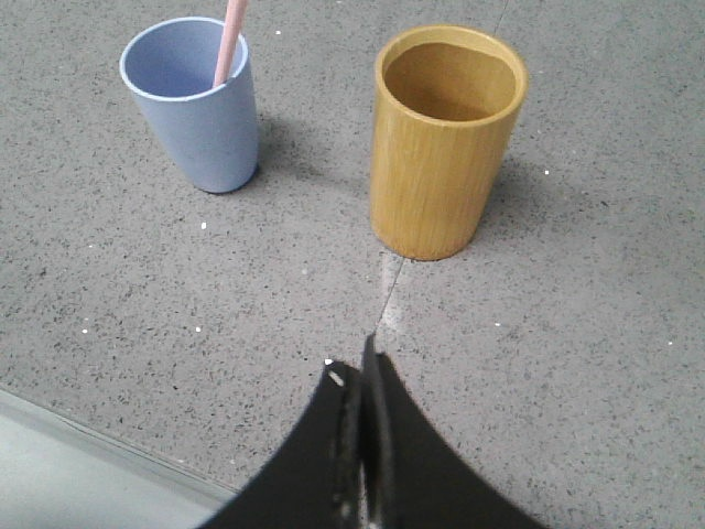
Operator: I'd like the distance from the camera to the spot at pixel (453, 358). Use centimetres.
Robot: 34.5
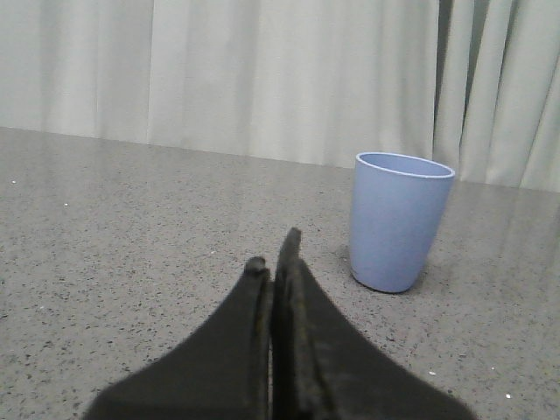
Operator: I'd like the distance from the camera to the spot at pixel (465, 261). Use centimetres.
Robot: 44.7
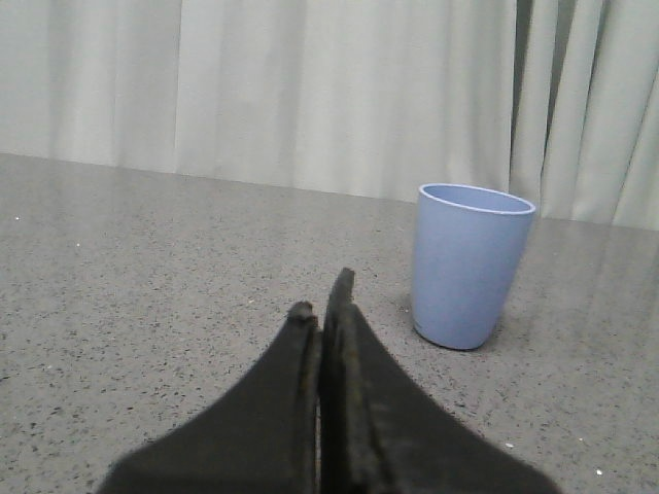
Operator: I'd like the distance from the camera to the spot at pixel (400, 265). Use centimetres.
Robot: 51.6
